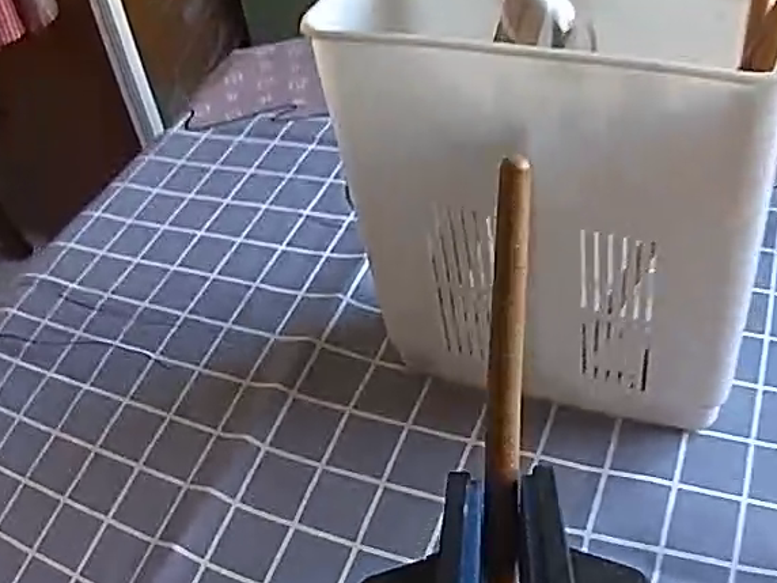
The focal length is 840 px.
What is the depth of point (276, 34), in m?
1.86
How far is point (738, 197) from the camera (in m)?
0.23
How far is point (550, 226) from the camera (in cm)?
25.9
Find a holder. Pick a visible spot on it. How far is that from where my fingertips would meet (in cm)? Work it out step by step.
Where the fingertips would meet: at (493, 531), depth ≈ 12.9 cm
Holder: at (563, 166), depth ≈ 24.0 cm
Forward = object depth - fingertip depth = 24.0 - 12.9 = 11.1 cm
Right of the fingertips ≈ 2.1 cm
Down from the fingertips ≈ -7.5 cm
Distance = sqrt(forward^2 + right^2 + down^2) = sqrt(11.1^2 + 2.1^2 + (-7.5)^2) = 13.6 cm
